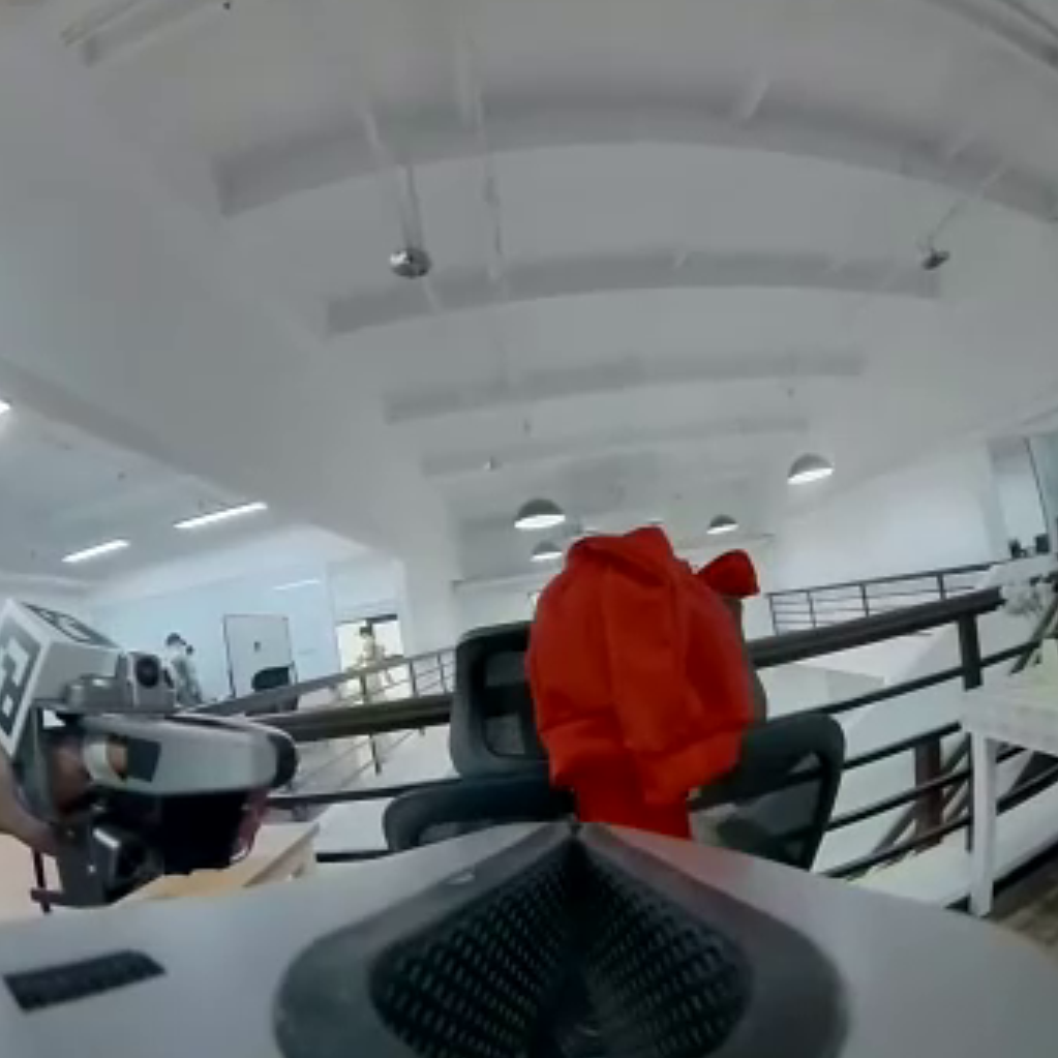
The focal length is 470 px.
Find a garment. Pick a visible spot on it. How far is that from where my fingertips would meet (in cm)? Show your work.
Where the fingertips would meet: pixel (554, 818), depth ≈ 10.7 cm
Garment: pixel (637, 677), depth ≈ 30.8 cm
Ahead = object depth - fingertip depth = 30.8 - 10.7 = 20.1 cm
Right of the fingertips ≈ 4.3 cm
Down from the fingertips ≈ 0.0 cm
Straight-line distance = √(ahead² + right² + down²) = √(20.1² + 4.3² + 0.0²) = 20.6 cm
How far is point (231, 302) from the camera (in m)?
2.077
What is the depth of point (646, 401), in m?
4.846
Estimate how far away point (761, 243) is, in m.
2.884
